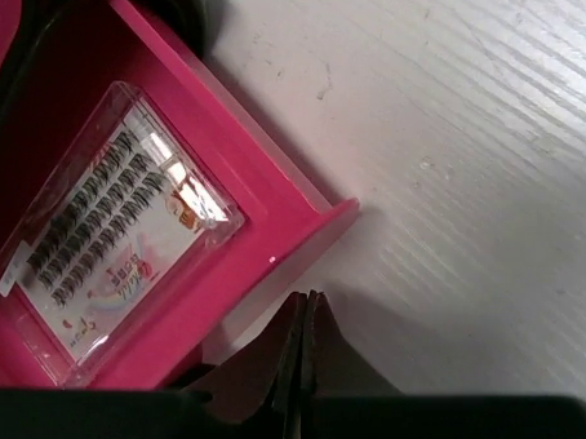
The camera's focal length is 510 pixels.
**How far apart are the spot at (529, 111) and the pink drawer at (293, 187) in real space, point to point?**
2.7 in

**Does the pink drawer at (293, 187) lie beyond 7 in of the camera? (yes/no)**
no

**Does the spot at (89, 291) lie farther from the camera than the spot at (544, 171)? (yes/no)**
yes

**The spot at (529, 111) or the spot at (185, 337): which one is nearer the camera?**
the spot at (529, 111)

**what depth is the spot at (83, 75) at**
6.8 in

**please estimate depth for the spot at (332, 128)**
6.5 in

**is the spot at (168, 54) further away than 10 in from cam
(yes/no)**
no

